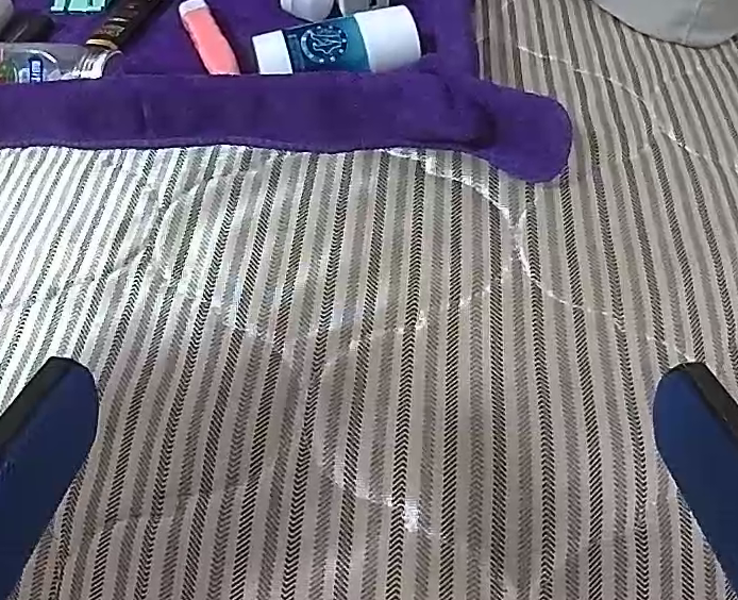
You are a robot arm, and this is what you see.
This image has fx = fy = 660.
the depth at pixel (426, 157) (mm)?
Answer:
Somewhere near 282 millimeters.
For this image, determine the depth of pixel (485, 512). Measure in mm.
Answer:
That's 202 millimeters.
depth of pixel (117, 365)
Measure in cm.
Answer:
Approximately 23.5 centimeters.
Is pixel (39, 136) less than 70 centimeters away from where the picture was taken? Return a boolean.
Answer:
true
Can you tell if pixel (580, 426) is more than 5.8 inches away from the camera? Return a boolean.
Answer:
true
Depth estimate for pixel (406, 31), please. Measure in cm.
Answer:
27.7 centimeters or so.
